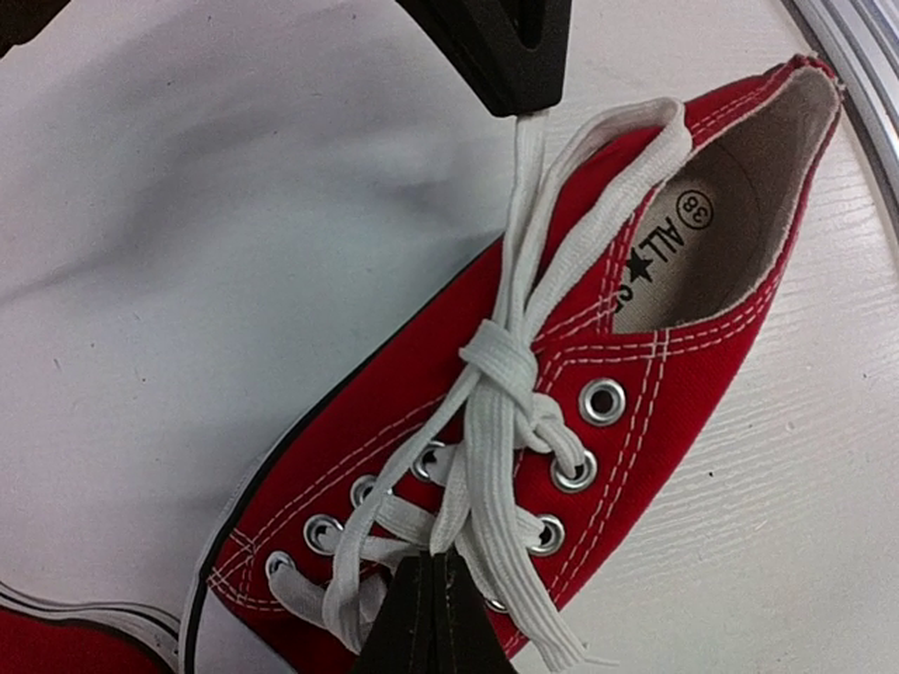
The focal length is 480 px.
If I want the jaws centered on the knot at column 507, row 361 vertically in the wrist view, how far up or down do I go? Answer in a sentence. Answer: Looking through the wrist camera, the vertical separation between the gripper's forward line and the knot at column 507, row 361 is 44 mm up.
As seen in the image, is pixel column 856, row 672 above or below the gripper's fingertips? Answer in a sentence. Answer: In the image, pixel column 856, row 672 is below the gripper's fingertips.
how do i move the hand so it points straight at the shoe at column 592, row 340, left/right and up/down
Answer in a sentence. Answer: Along its own axes, the gripper should go toward the shoe at column 592, row 340 by 31 mm right and 45 mm up.
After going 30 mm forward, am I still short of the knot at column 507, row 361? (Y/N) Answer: N
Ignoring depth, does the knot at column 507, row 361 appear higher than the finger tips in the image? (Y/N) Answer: Y.
